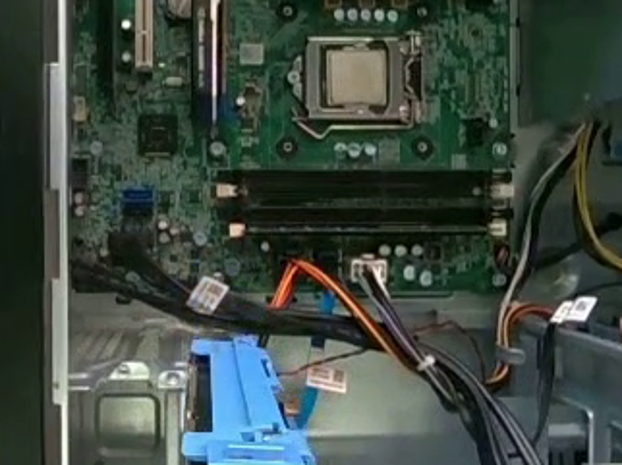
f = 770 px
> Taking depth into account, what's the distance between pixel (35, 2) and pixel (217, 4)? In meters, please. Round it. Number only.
0.11
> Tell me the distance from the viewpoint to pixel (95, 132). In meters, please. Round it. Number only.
0.40
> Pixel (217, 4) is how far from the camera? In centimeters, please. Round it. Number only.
35
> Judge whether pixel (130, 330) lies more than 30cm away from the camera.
Yes
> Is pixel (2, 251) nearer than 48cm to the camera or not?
Yes
